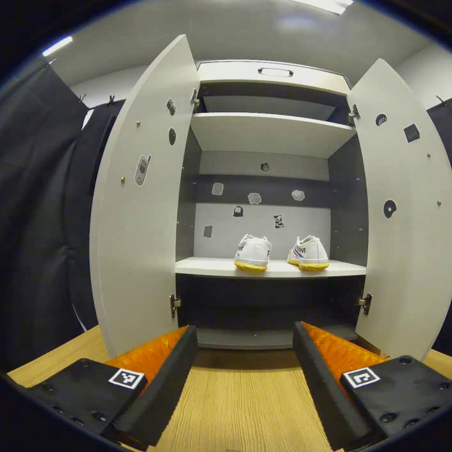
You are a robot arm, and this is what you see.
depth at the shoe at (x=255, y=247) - 421 mm
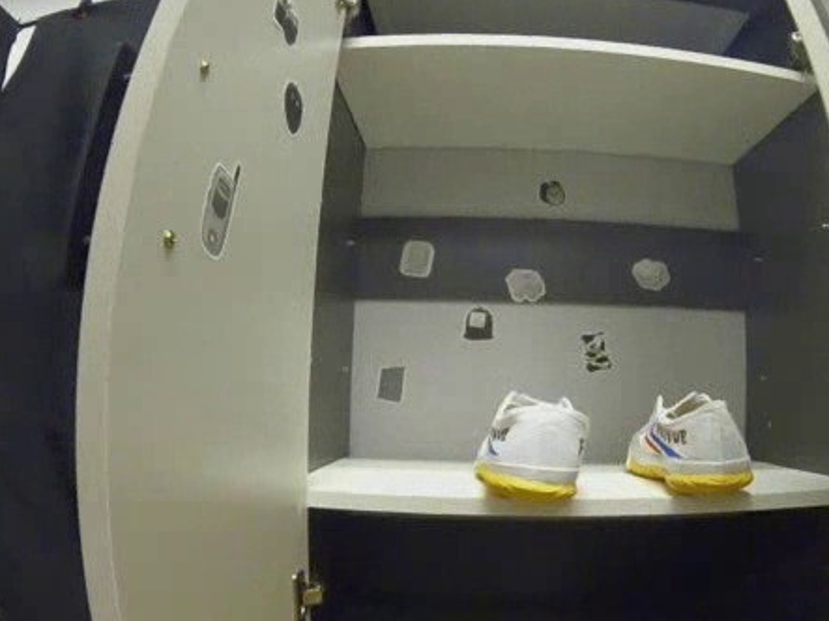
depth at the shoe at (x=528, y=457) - 417 mm
